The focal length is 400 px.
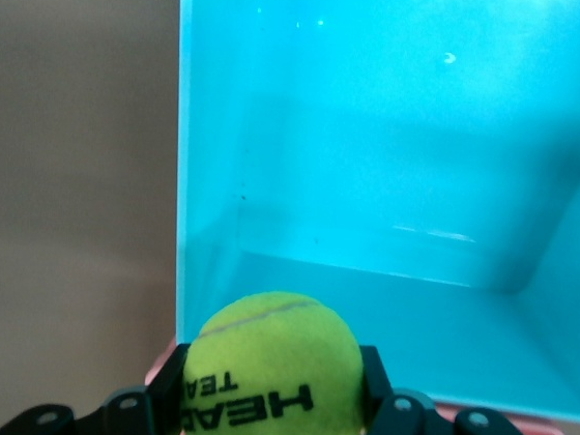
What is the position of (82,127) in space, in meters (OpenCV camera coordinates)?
(-0.134, -0.058, 0.263)

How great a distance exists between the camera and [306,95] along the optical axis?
0.801 ft

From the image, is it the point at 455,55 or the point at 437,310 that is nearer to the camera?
the point at 455,55

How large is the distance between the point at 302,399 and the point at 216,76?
13.7cm

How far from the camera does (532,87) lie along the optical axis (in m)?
0.231

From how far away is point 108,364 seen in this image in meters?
0.366

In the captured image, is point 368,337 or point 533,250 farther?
point 533,250

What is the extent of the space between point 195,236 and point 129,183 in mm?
115

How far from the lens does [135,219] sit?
29.2 centimetres

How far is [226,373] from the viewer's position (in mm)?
123

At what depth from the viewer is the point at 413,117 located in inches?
9.66

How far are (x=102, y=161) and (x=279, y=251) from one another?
5.36 inches

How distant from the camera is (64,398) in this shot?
39.3 cm

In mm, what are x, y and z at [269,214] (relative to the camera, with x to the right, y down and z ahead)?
(-14, -2, 285)

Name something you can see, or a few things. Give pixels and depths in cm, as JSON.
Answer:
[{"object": "ball", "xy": [272, 380], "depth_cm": 11.9}]

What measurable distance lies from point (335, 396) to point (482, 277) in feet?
0.720

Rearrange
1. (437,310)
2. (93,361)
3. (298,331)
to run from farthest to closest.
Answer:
1. (93,361)
2. (437,310)
3. (298,331)

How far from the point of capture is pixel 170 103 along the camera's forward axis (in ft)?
0.824
